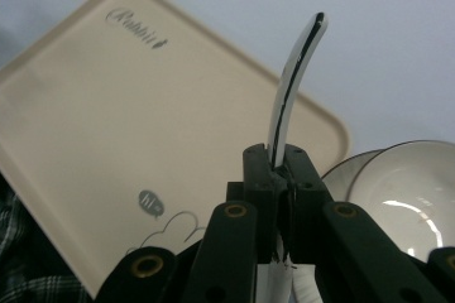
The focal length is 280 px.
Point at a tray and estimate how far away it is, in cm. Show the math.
Location: (127, 107)
Endpoints: (29, 210), (233, 48)
Size in the image = √((233 − 29)² + (210 − 48)²) = 260 px
True size ≈ 26.5 cm
Distance = focal length × true size / size in the image = 280 × 26.5 / 260 = 28.5 cm
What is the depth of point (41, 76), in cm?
33.5
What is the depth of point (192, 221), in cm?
25.5
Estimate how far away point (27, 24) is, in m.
0.367
